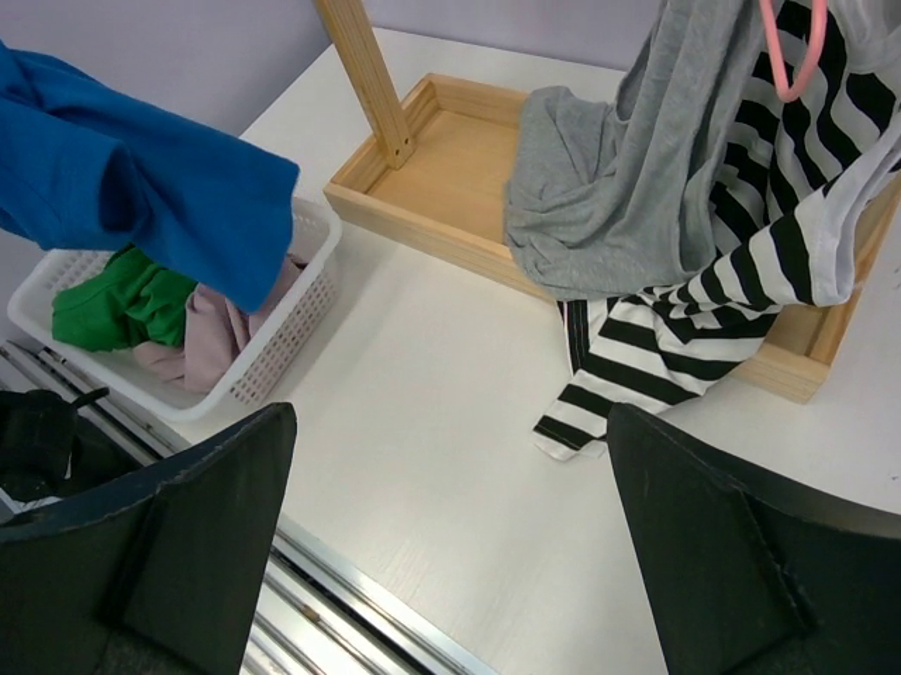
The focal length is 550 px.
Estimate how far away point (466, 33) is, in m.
0.850
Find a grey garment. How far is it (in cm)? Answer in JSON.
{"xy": [639, 204], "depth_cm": 45.5}
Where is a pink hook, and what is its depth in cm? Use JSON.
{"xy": [777, 59], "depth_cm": 21.1}
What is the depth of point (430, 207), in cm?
69.3
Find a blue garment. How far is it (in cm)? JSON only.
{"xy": [104, 172], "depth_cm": 39.8}
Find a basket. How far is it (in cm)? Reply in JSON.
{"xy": [245, 386], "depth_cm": 54.4}
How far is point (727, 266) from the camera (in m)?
0.341
